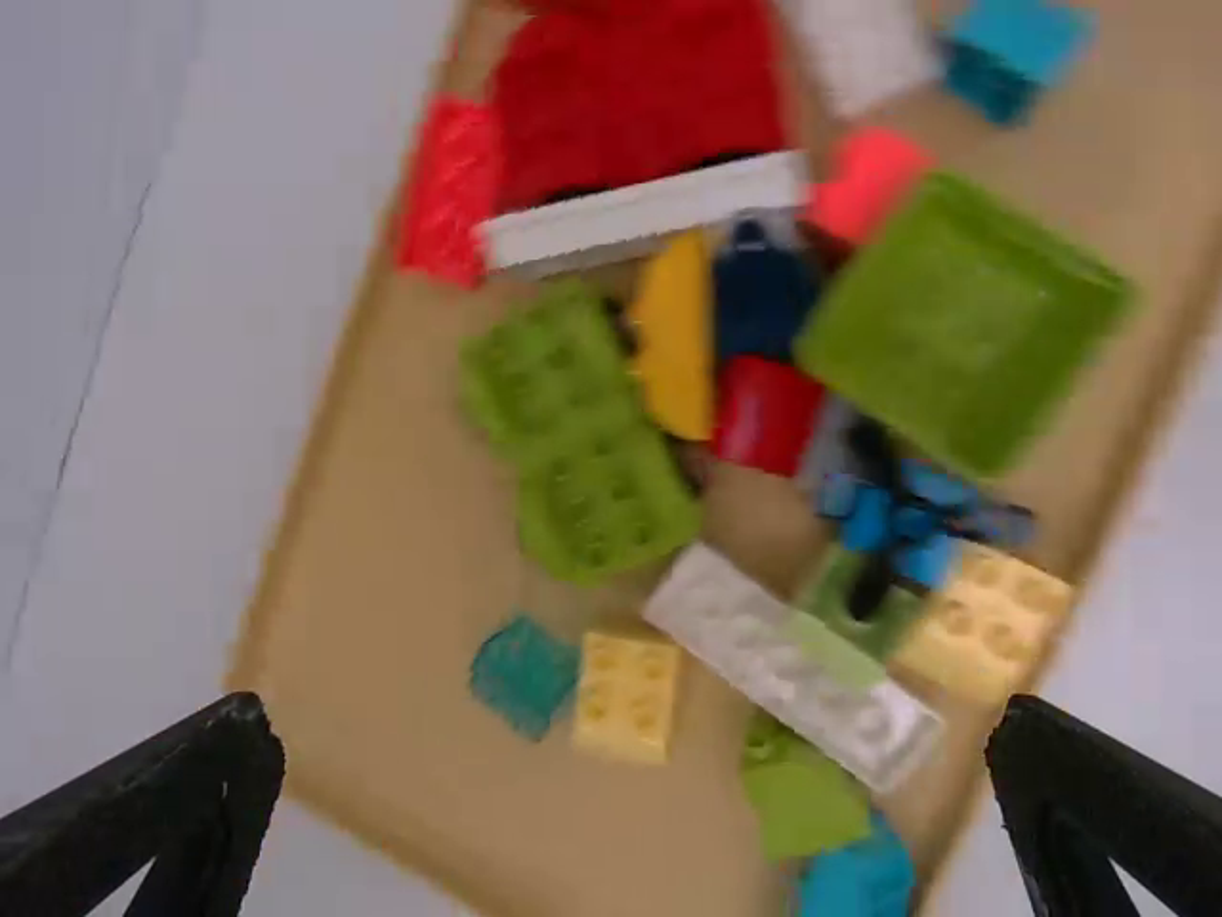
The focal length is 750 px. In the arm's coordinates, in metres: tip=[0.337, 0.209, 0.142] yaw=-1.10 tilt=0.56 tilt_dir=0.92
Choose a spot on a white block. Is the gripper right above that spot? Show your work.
White block: pixel (795, 665)
Where the gripper would land: (755, 589)
Gap right in the picture ≈ 0.013 m
Gap up in the picture ≈ -0.026 m
Picture right, in the arm's axes = (cos(yaw), sin(yaw)) = (cos(-1.10), sin(-1.10)) = (0.454, -0.891)
Picture up, in the arm's axes = (-sin(yaw), cos(yaw)) = (0.891, 0.454)
Move = gap right × picture right + gap up × picture up = 0.013 × (0.454, -0.891) + (-0.026) × (0.891, 0.454) = (-0.017, -0.023) m
Target = tip + move = (0.337, 0.209) + (-0.017, -0.023) = (0.320, 0.186) m
Length of the move = √((-0.017)² + (-0.023)²) = 0.029 m
Lined up (within 0.02 m)? 0.029 ≥ 0.02, so no
